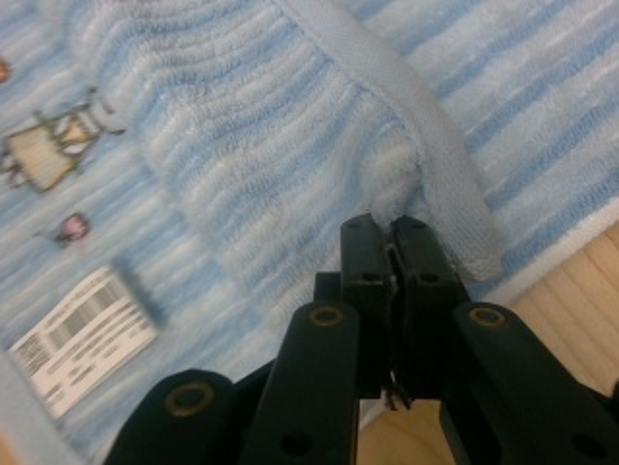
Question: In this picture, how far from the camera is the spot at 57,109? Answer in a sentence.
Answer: The spot at 57,109 sits about 0.139 meters away.

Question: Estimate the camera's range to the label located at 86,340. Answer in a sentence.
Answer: The camera is 0.118 meters from the label located at 86,340.

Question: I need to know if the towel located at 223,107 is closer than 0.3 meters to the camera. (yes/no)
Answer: Yes

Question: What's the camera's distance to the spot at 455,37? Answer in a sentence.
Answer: The camera is 0.127 meters from the spot at 455,37.

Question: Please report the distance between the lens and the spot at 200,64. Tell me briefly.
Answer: 0.135 meters.

